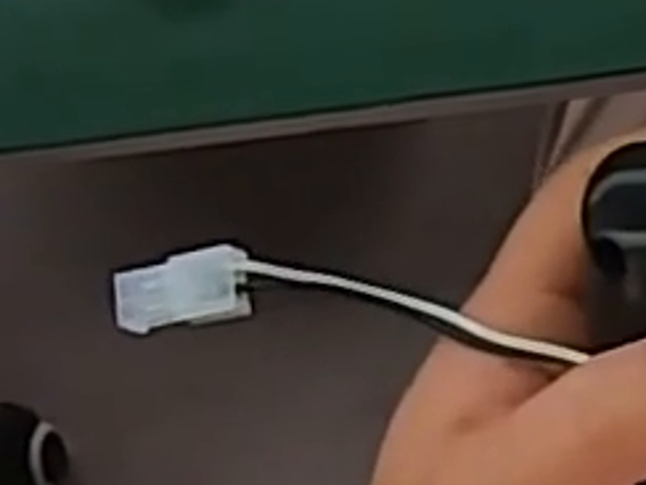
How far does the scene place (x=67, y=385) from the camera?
3.608 feet

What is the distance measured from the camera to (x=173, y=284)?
292 mm

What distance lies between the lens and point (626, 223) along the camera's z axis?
0.253 metres

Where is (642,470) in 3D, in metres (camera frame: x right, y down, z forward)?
(0.050, 0.036, 0.239)

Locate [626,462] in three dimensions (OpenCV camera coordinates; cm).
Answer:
(4.7, 3.4, 23.8)

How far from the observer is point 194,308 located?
289 mm

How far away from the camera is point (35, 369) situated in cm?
107.9

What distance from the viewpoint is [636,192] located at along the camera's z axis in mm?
254

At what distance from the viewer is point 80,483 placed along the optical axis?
3.639ft

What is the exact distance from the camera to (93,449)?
1.113m

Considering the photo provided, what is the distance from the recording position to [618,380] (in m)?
0.240

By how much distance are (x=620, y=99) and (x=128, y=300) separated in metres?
0.297

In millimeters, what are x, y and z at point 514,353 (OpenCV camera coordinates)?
(33, 19, 271)
